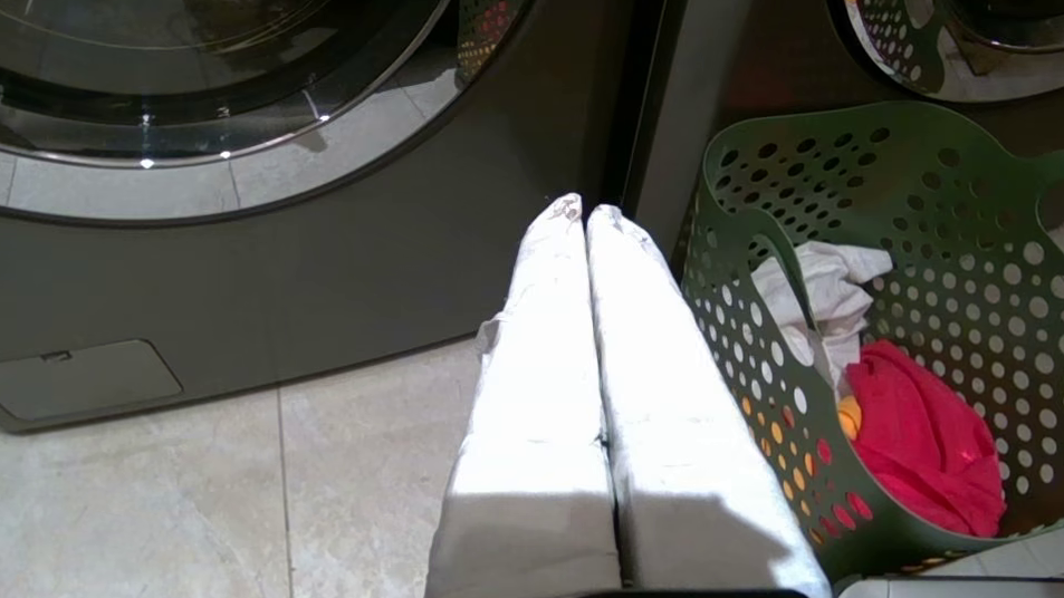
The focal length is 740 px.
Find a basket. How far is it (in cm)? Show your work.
Position in the image: (919, 192)
Endpoints: (880, 102), (1009, 541)
Span in the image = √((1009 - 880)² + (541 - 102)²) = 458 px
Physical span ≈ 39.6 cm
Depth = focal length · physical span / span in the image = 740 · 39.6 / 458 = 64.0 cm
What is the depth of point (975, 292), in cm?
65.6
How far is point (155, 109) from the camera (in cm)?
50.4
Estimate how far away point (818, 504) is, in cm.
51.2
